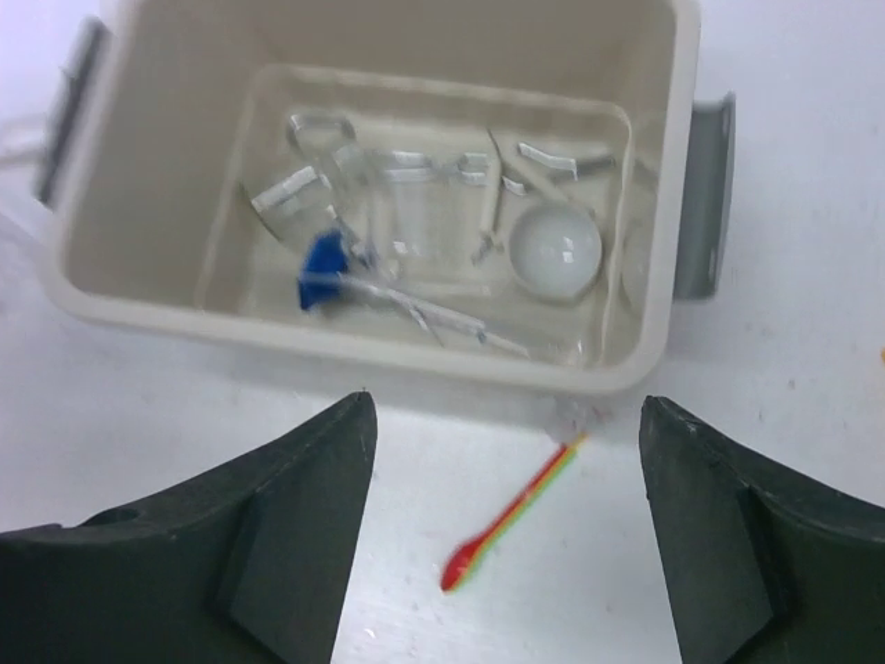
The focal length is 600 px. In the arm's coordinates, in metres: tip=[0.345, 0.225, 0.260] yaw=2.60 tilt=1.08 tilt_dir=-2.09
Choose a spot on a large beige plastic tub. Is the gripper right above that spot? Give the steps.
Large beige plastic tub: at (560, 69)
Going straight down, the gripper lands at: (527, 438)
Gap right in the picture ~ 0.023 m
Gap up in the picture ~ 0.222 m
Picture right, in the arm's axes = (cos(yaw), sin(yaw)) = (cos(2.60), sin(2.60)) = (-0.857, 0.516)
Picture up, in the arm's axes = (-sin(yaw), cos(yaw)) = (-0.516, -0.857)
Move = gap right * picture right + gap up * picture up = 0.023 * (-0.857, 0.516) + 0.222 * (-0.516, -0.857) = (-0.134, -0.178) m
New position = tip + move = (0.345, 0.225) + (-0.134, -0.178) = (0.211, 0.047) m
Distance to move = sqrt((-0.134)**2 + (-0.178)**2) = 0.223 m
Lined up (within 0.02 m)? 0.223 >= 0.02, so no
